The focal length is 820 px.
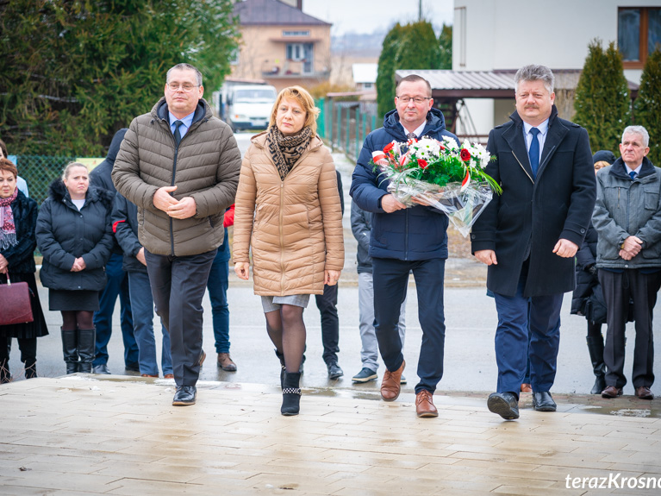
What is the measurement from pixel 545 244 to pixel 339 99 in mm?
49458

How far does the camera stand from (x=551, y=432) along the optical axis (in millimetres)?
5246

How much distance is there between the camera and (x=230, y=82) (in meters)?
64.2

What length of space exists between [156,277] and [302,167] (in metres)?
1.41

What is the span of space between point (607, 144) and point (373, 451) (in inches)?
589

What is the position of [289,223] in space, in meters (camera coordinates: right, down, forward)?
(-0.29, -0.17, 5.69)

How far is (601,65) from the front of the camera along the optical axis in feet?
59.1

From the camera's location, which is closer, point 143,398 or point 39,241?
point 143,398

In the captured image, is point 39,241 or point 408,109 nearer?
point 408,109

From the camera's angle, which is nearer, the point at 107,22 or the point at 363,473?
the point at 363,473

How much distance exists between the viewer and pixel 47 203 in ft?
26.0

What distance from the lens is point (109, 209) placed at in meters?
8.11

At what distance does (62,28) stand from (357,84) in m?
64.3

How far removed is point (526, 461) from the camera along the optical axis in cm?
463

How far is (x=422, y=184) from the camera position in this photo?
5451 millimetres

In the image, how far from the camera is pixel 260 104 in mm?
40910

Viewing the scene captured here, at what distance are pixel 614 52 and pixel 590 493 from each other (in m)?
15.6

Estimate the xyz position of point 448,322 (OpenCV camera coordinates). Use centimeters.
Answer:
(157, 98, 1094)

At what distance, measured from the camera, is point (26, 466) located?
4490mm

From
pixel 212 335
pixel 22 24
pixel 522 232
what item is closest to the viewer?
pixel 522 232

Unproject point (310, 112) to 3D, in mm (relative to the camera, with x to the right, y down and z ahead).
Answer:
(-139, -950, 5788)

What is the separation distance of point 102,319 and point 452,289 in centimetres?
665

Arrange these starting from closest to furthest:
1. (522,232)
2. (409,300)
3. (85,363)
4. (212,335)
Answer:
(522,232) → (85,363) → (212,335) → (409,300)
